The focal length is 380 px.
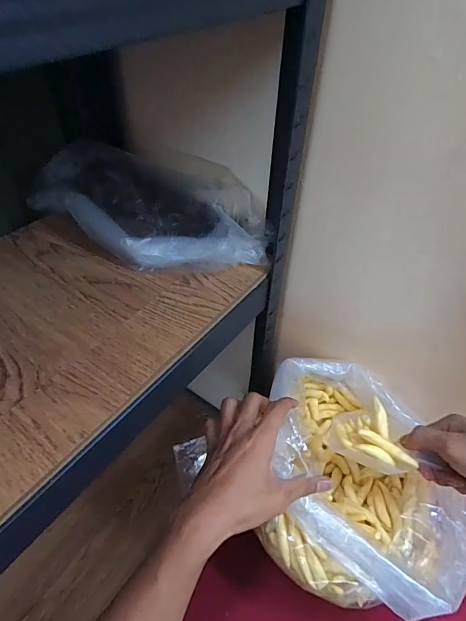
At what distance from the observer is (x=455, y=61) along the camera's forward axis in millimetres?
283

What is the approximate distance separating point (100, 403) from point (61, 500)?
0.254 feet

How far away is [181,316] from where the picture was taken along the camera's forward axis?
398mm

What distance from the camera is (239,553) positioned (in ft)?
1.587

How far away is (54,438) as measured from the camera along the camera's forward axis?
0.298m

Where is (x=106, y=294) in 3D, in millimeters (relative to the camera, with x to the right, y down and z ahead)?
(-142, -18, 427)

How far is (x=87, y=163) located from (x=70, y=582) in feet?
2.226

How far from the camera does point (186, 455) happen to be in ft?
1.365

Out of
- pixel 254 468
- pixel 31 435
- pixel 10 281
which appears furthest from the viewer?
pixel 10 281

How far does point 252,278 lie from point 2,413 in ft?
0.902

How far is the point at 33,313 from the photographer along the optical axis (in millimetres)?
406

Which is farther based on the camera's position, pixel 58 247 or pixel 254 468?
pixel 58 247

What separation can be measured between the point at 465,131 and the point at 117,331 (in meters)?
0.353

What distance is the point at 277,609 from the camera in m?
0.461

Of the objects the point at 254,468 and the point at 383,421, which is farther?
the point at 383,421

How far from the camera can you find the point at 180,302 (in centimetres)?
41.4

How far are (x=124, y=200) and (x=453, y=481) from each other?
1.578ft

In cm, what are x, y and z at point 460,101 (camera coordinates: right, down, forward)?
(17.6, -16.2, 29.5)

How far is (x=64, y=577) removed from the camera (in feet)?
2.130

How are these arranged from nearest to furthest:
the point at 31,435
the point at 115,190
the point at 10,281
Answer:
the point at 31,435, the point at 10,281, the point at 115,190

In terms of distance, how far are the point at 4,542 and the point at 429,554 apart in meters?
0.381

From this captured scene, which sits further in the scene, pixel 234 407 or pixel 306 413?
pixel 306 413

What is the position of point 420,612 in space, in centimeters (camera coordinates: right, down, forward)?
(16.8, 27.0, 34.1)
